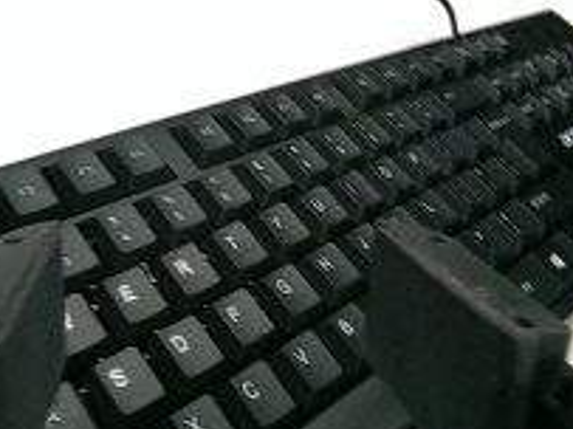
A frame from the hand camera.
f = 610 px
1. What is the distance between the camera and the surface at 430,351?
Roughly 9.3 cm.
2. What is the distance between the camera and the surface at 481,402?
Roughly 8.1 cm.
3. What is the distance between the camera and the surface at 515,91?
Roughly 31.3 cm.
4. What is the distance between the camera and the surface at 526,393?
Roughly 7.6 cm.
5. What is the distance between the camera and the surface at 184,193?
Roughly 18.1 cm.
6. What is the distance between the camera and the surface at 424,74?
Roughly 28.6 cm.
